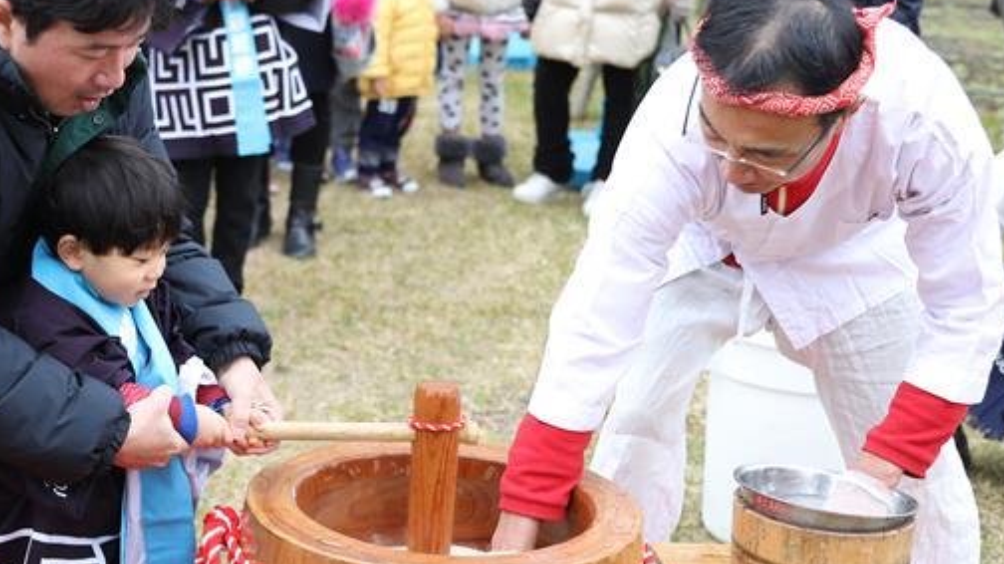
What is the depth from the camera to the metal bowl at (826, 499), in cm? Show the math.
Opposite edges: (734, 491), (918, 508)
True size across the view ~ 27.1 cm
Apparent size = sqrt((918 - 734)**2 + (508 - 491)**2) = 185 px
Focal length ~ 1650 px
Depth = focal length * true size / apparent size = 1650 * 27.1 / 185 = 241.7 cm
